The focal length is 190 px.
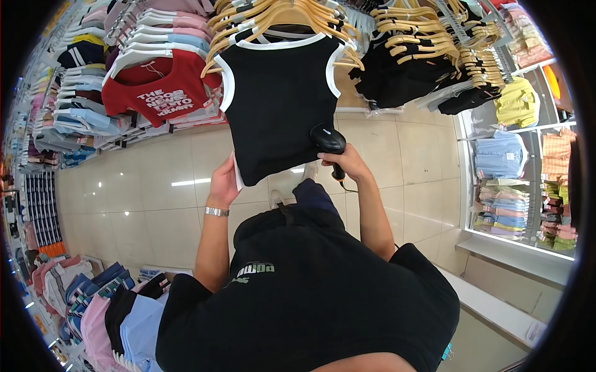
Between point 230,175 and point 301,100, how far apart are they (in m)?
0.26

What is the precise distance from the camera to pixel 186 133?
129.1cm

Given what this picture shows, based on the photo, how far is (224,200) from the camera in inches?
16.83

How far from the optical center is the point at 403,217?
4.644 ft

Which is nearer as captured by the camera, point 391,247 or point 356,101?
point 391,247

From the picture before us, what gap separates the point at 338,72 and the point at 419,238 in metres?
1.58

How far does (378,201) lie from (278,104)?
1.141 ft

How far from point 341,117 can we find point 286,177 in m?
0.63

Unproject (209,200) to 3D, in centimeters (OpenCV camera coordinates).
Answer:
(-19.1, 3.6, 41.7)

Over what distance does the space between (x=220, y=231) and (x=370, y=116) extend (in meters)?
1.38

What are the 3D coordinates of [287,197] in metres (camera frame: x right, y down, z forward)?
(-0.029, 0.087, 1.347)

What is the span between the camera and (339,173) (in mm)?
529

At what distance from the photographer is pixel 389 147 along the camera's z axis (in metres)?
1.40

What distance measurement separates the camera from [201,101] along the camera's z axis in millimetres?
668

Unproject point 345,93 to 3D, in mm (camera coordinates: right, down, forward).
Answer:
(413, -694, 1296)

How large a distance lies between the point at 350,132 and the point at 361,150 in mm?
171

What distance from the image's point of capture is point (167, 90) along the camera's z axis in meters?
0.51

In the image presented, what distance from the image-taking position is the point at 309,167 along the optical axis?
1.32 m

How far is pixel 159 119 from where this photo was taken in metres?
0.67

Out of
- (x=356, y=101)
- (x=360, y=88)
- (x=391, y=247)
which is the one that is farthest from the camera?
(x=356, y=101)

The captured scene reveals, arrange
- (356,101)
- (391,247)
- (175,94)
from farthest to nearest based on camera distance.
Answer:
(356,101), (175,94), (391,247)

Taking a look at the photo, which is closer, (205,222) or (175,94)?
(205,222)
